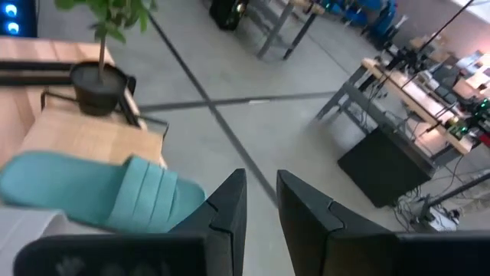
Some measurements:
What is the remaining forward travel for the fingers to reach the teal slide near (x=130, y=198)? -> 6.8 in.
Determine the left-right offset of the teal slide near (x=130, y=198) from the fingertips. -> 6.1 in left.
